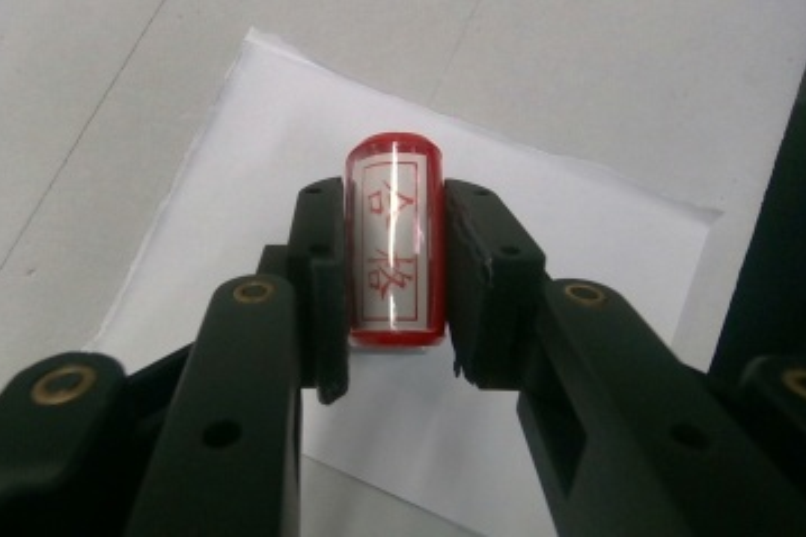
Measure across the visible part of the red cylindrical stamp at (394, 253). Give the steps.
Real span: about 4.6 cm
Edges: (394, 133), (394, 344)
Span in the image = 344 - 133 = 211 px
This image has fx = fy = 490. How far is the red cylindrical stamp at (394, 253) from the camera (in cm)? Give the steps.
Depth = focal length * real span / span in the image = 490 * 4.6 / 211 = 10.7 cm
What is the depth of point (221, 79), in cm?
15.1
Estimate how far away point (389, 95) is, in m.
0.152
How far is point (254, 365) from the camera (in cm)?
6.4
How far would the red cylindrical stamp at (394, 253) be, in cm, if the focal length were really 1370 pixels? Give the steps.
Depth = focal length * real span / span in the image = 1370 * 4.6 / 211 = 29.9 cm
